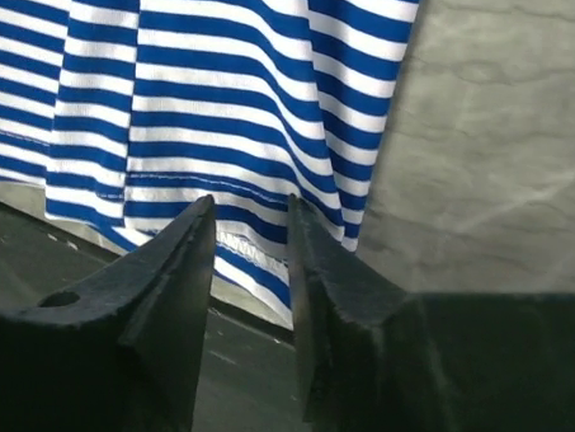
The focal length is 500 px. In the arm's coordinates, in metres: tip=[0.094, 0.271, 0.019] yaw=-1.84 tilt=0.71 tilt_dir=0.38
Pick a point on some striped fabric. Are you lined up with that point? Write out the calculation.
Striped fabric: at (165, 27)
Where the gripper would land if it went straight down: (255, 206)
Gap right in the picture ~ -0.027 m
Gap up in the picture ~ 0.053 m
Picture right, in the arm's axes = (cos(yaw), sin(yaw)) = (cos(-1.84), sin(-1.84)) = (-0.266, -0.964)
Picture up, in the arm's axes = (-sin(yaw), cos(yaw)) = (0.964, -0.266)
Move = gap right * picture right + gap up * picture up = -0.027 * (-0.266, -0.964) + 0.053 * (0.964, -0.266) = (0.058, 0.012) m
Target = tip + move = (0.094, 0.271) + (0.058, 0.012) = (0.152, 0.283) m
Distance to move = sqrt(0.058**2 + 0.012**2) = 0.059 m
Lined up (within 0.02 m)? 0.059 >= 0.02, so no
